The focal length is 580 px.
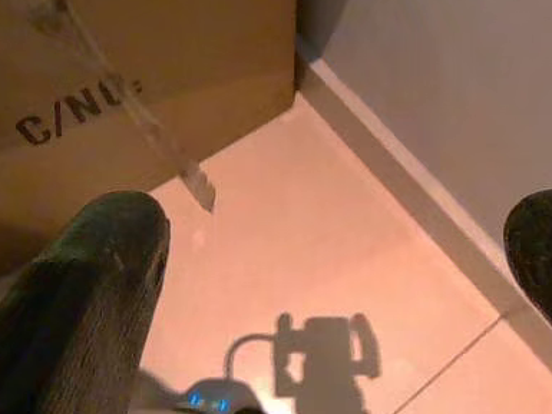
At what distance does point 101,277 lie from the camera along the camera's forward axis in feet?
0.243

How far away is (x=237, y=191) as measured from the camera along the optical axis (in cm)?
78.3

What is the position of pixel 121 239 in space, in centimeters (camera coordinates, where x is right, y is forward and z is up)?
(-2.2, 8.4, -0.5)

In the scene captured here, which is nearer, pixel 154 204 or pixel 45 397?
pixel 45 397

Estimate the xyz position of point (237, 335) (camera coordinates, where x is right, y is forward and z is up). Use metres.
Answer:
(-0.047, 0.722, -0.158)

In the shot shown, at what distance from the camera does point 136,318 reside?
87mm

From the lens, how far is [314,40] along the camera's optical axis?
0.736 m

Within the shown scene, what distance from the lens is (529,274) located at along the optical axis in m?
0.095

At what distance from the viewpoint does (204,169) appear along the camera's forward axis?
0.796 metres

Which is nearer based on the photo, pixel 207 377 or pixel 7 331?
pixel 7 331

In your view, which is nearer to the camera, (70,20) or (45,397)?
(45,397)

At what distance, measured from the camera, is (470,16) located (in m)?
0.480

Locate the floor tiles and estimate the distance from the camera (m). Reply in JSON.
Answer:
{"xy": [346, 251], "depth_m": 0.749}

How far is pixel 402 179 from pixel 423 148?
0.220 feet

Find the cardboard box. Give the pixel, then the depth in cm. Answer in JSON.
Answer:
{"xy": [59, 79], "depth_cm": 50.1}

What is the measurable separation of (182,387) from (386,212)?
1.096 feet

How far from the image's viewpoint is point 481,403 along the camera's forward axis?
0.682m

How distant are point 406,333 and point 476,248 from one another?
0.136 meters

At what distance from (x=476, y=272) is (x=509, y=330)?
81mm
